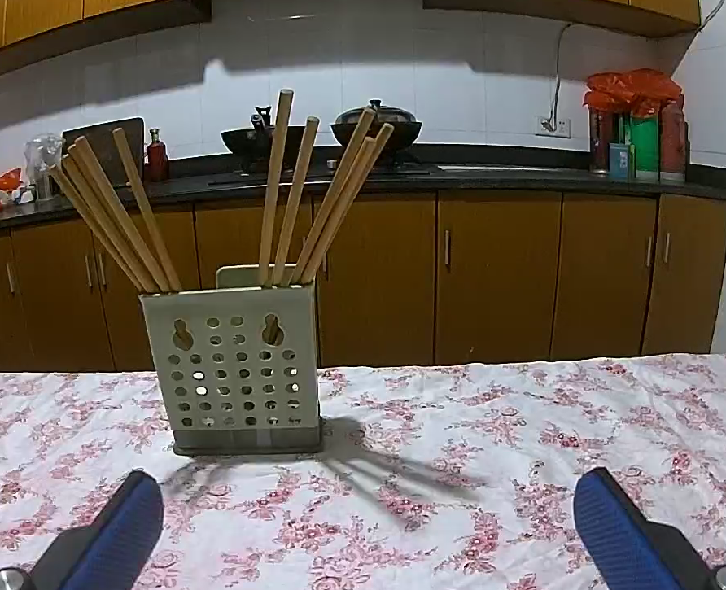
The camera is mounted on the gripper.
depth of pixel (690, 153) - 1.772 m.
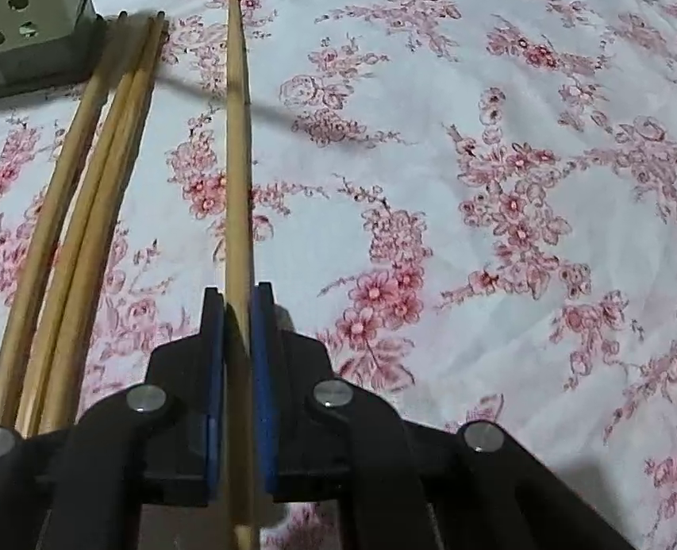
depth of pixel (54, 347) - 0.122 m.
